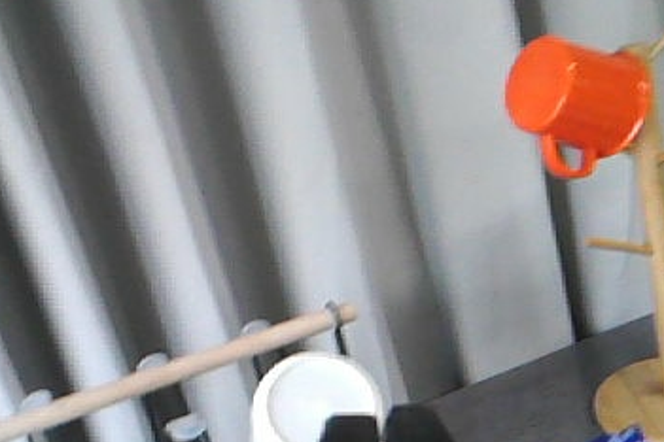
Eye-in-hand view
How wide is the cup at (581, 97) from the gripper's point of view?
1: 63 cm 2: 32 cm 3: 8 cm 4: 17 cm
Answer: 3
